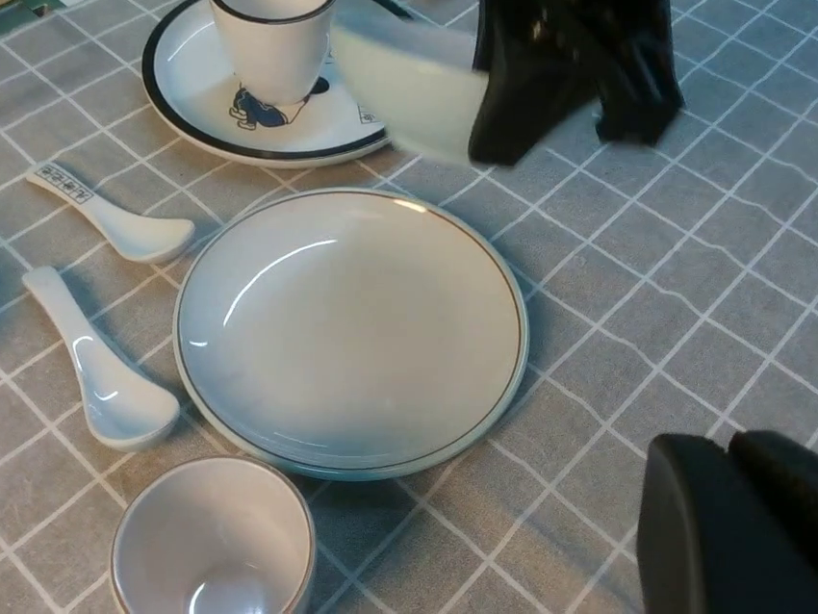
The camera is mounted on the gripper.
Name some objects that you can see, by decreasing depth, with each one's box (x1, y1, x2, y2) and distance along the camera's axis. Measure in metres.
1. white ceramic spoon: [25, 162, 194, 264], 0.490 m
2. white plate: [175, 189, 527, 480], 0.458 m
3. white ceramic spoon: [22, 267, 180, 452], 0.427 m

